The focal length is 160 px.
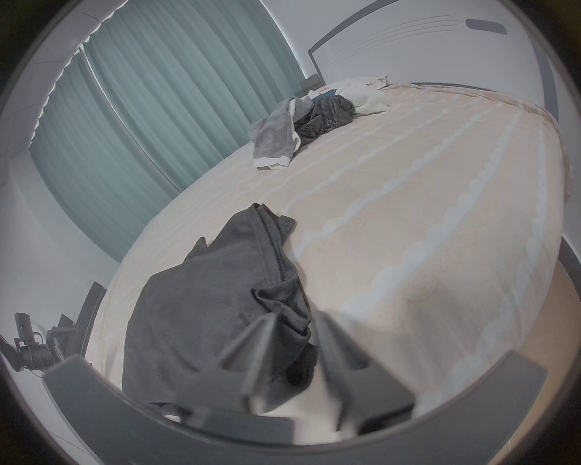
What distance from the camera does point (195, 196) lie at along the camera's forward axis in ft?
2.075

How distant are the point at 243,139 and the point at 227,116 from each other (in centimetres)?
26.7

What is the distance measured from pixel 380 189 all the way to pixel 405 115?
0.302 m

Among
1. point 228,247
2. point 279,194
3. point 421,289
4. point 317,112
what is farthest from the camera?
point 317,112

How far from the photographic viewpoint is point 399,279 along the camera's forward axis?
8.9 centimetres

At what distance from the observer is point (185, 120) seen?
1.073 metres

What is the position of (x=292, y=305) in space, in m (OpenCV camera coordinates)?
(0.002, 0.060, 0.125)

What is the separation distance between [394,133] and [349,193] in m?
0.189

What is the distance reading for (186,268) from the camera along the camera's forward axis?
214 millimetres

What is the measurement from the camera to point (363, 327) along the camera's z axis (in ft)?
0.268

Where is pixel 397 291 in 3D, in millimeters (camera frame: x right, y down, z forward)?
(69, 38, 85)

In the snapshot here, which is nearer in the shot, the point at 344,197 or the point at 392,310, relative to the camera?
the point at 392,310

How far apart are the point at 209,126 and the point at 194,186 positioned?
0.727 metres

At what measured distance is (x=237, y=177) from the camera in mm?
449

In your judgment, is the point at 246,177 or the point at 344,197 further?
the point at 246,177

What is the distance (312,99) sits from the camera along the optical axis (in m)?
0.385

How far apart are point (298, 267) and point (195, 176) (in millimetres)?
1714

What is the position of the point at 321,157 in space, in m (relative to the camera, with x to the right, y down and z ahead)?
(0.059, -0.141, 0.273)

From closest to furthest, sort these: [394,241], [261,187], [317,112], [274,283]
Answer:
[394,241], [274,283], [261,187], [317,112]

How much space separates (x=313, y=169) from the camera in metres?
0.252

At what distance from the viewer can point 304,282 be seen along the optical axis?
125 millimetres

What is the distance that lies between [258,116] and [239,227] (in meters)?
1.536

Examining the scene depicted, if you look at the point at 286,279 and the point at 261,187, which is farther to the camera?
the point at 261,187
